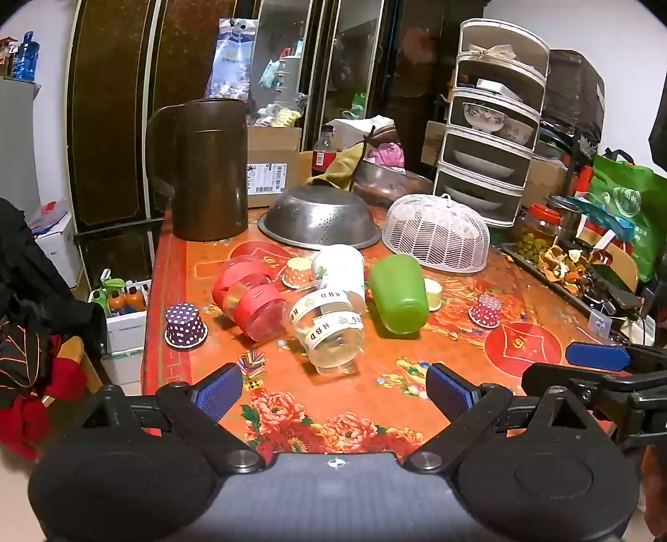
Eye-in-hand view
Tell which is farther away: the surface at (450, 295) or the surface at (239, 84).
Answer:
The surface at (239, 84).
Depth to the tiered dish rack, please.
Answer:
55.1 cm.
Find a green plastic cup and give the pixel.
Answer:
(398, 294)
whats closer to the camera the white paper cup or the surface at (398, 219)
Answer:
The white paper cup.
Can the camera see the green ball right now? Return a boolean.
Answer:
False
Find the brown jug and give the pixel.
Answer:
(206, 169)
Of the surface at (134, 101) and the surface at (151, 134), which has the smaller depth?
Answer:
The surface at (151, 134).
